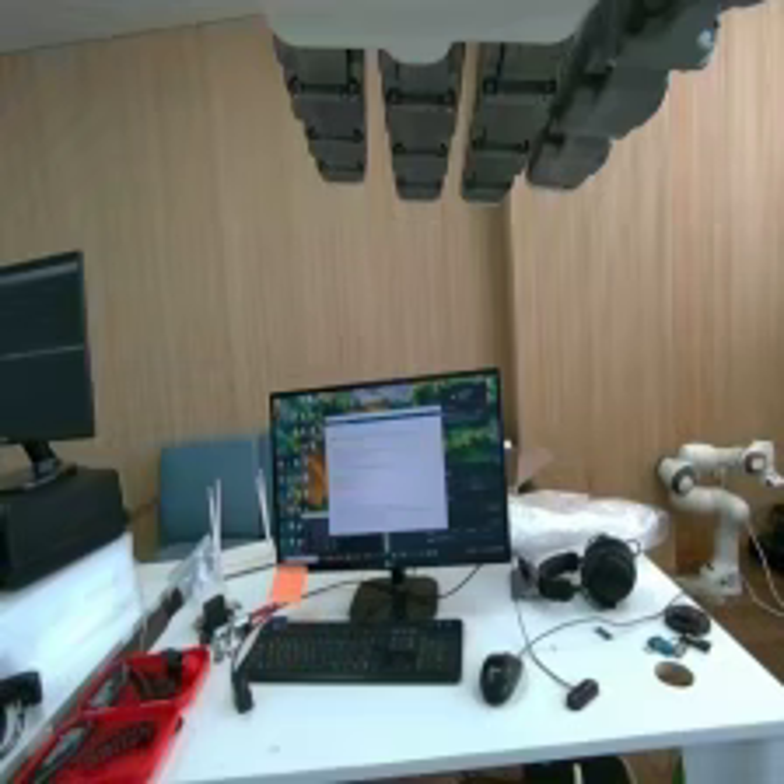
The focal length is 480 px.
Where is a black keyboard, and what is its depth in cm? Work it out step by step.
Position in the image: (288, 652)
Opposite edges: (250, 651), (460, 651)
Apparent size = 460 - 250 = 210 px
Physical size ≈ 43.5 cm
Distance = focal length × physical size / apparent size = 480 × 43.5 / 210 = 99.4 cm
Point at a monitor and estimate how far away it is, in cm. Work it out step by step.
Position in the image: (397, 477)
Opposite edges: (274, 504), (504, 489)
Apparent size = √((504 - 274)² + (504 - 489)²) = 230 px
Physical size ≈ 54.0 cm
Distance = focal length × physical size / apparent size = 480 × 54.0 / 230 = 112.7 cm
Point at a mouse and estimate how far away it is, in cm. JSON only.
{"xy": [502, 673], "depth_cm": 82.3}
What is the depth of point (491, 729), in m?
0.765
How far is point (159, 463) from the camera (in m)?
2.659
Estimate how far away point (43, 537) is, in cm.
107.4
